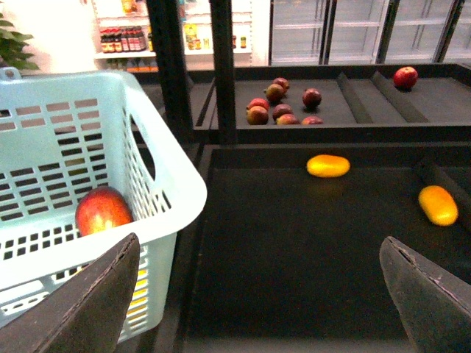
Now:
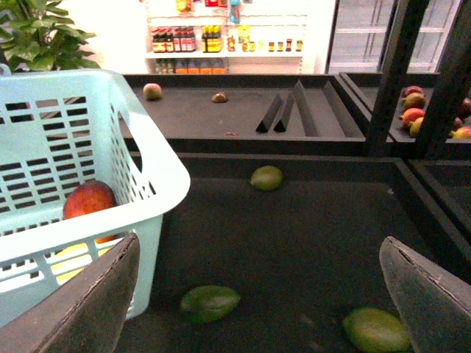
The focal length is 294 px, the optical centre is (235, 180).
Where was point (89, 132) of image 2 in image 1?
[101, 136]
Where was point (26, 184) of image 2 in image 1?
[39, 190]
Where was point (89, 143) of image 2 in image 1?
[101, 146]
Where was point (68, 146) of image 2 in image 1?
[79, 150]
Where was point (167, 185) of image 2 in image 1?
[182, 196]
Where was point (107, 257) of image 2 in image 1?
on the gripper
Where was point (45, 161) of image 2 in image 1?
[57, 166]
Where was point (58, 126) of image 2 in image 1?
[69, 130]
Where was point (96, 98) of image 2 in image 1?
[108, 101]
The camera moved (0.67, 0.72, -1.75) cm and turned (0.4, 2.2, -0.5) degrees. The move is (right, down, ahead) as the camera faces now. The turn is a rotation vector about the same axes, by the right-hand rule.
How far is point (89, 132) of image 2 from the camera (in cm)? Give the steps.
Same point in image 1: (101, 136)
Lens distortion: small
With the camera's turn undone = (101, 136) rotated by (-0.4, -2.2, 0.5) degrees = (88, 136)
Shift in y = 136 - 132 = 4 px, too small to triangulate
Depth ≈ 40.2 cm
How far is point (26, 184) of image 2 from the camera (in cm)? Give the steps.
Same point in image 1: (39, 190)
Lens distortion: small
With the camera's turn undone = (39, 190) rotated by (-0.4, -2.2, 0.5) degrees = (22, 191)
Shift in y = 191 - 184 = 7 px, too small to triangulate
Depth ≈ 44.6 cm
